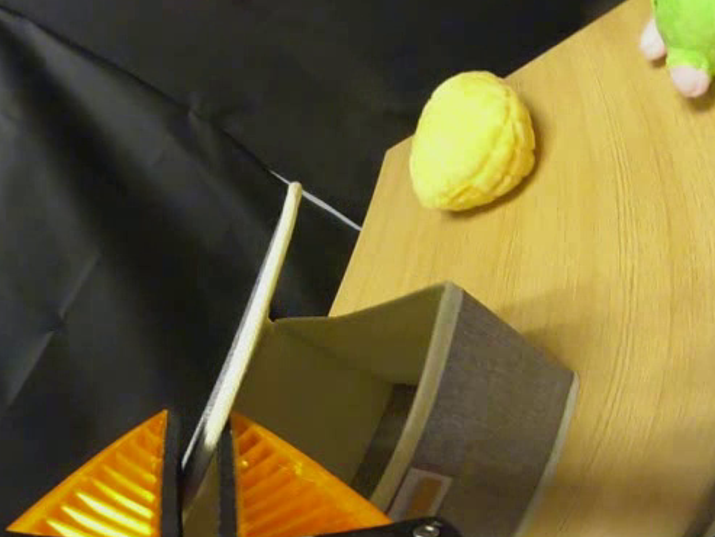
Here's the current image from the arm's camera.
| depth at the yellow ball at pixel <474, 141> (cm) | 47.1 |
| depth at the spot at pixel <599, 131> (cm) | 43.5 |
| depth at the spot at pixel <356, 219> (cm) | 123.0 |
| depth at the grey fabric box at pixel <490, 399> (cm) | 24.0 |
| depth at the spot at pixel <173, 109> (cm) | 95.2 |
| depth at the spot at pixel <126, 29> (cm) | 83.9 |
